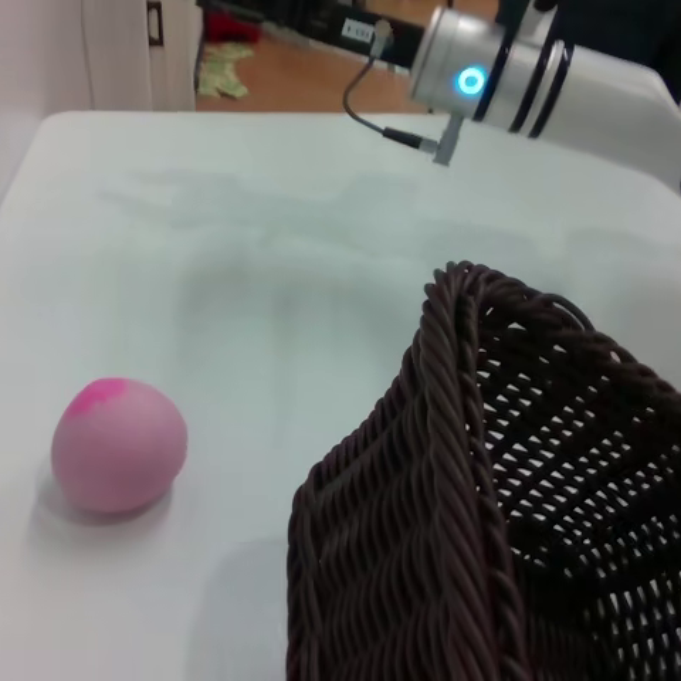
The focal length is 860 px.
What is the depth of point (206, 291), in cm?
59.5
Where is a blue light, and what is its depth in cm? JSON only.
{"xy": [471, 81], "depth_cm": 47.7}
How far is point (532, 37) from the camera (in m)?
0.467
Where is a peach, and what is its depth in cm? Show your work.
Pixel: (115, 444)
Opposite edges: (119, 378), (119, 515)
Span in the image = 515 − 378 = 137 px
True span ≈ 6.6 cm
Depth = focal length × true span ÷ span in the image = 860 × 6.6 ÷ 137 = 41.4 cm
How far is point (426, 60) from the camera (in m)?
0.476
